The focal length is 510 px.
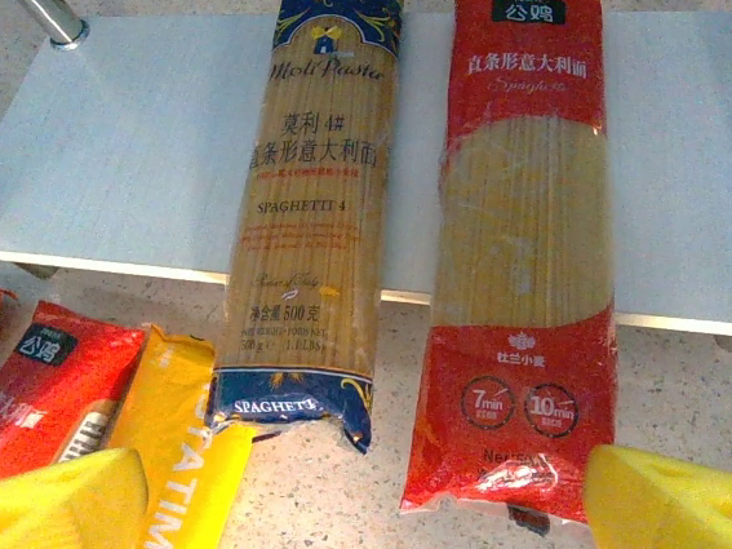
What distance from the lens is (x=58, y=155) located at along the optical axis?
326 mm

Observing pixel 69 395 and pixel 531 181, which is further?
pixel 69 395

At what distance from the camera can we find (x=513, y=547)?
0.853 feet

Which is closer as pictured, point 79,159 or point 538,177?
point 538,177

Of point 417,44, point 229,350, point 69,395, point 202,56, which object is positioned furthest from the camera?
point 202,56

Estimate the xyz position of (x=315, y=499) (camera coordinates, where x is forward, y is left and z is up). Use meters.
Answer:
(0.282, 0.028, -0.127)

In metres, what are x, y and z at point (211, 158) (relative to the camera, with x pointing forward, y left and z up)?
(0.308, 0.095, 0.071)

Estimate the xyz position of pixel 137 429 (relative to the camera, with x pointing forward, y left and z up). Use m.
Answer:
(0.281, 0.130, -0.088)

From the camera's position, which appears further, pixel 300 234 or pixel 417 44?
pixel 417 44

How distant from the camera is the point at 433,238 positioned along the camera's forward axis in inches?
10.43

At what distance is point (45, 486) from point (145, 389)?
23.7 centimetres

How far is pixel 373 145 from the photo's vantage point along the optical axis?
0.268 metres

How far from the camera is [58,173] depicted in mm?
320

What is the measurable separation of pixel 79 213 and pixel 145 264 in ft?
0.206

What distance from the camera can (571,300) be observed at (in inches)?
8.53

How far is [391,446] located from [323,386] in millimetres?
97

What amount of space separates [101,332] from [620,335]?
1.037 ft

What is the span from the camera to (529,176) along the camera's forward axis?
243mm

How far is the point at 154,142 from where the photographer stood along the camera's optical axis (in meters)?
0.319

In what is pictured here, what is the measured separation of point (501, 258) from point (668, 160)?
0.118 meters

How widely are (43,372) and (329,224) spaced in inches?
8.12

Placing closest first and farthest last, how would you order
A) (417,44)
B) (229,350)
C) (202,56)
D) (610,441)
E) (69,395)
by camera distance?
1. (610,441)
2. (229,350)
3. (69,395)
4. (417,44)
5. (202,56)

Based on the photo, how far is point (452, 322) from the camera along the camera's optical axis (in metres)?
0.223
